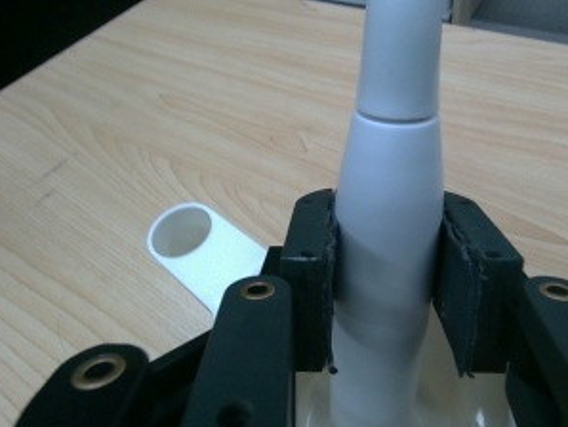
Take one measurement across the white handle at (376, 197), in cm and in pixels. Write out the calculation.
True size ~ 2.3 cm
Endpoints: (336, 196), (443, 199)
Apparent size = sqrt((443 - 336)**2 + (199 - 196)**2) = 107 px
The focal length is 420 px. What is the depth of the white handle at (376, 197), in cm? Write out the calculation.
Distance = focal length * true size / apparent size = 420 * 2.3 / 107 = 9.0 cm
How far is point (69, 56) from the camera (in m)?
0.404
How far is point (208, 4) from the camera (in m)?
0.435
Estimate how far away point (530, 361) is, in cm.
6.9
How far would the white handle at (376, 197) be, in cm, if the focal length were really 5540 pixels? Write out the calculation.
Distance = focal length * true size / apparent size = 5540 * 2.3 / 107 = 119.1 cm
